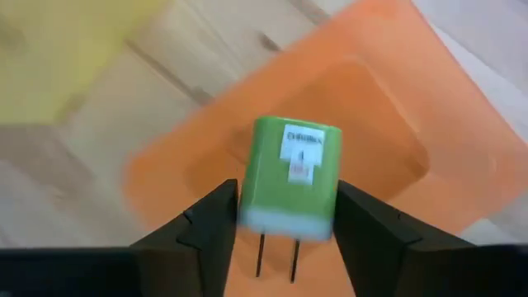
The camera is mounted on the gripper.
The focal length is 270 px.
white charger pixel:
White charger not found.
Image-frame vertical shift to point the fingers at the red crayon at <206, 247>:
Not in frame.
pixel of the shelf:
No shelf in view.
